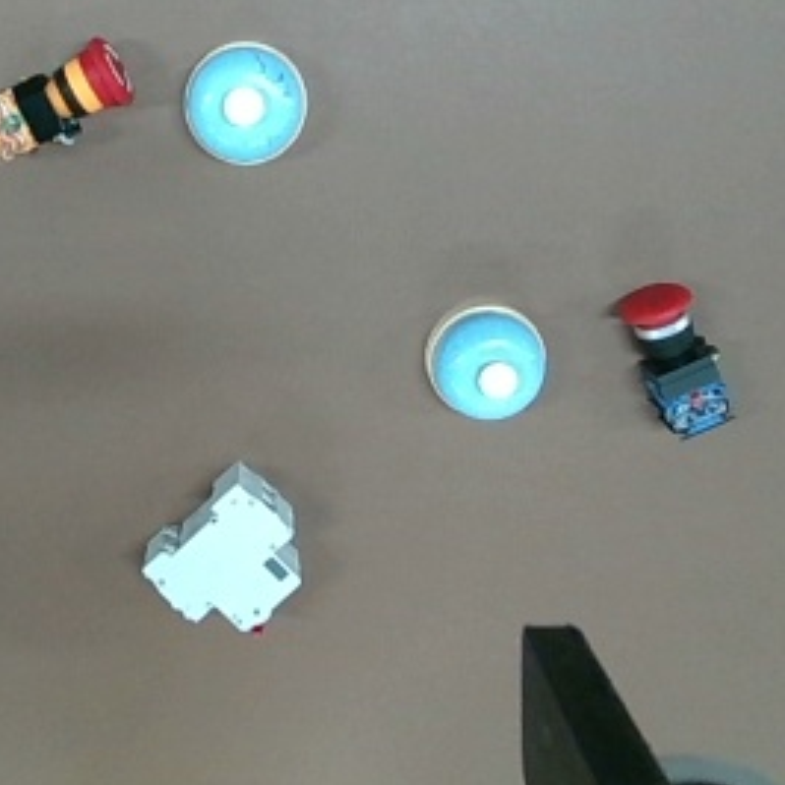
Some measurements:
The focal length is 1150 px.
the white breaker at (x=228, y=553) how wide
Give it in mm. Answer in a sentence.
The white breaker at (x=228, y=553) is roughly 84 millimeters across.

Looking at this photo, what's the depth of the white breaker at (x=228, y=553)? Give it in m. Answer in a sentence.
The distance from the camera to the white breaker at (x=228, y=553) is 0.612 meters.

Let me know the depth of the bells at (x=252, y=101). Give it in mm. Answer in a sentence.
Measured from the camera, the bells at (x=252, y=101) is 568 millimeters away.

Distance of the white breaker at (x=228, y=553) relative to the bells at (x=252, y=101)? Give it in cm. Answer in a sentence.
The white breaker at (x=228, y=553) lies at a distance from the bells at (x=252, y=101) of about 24.1 centimeters.

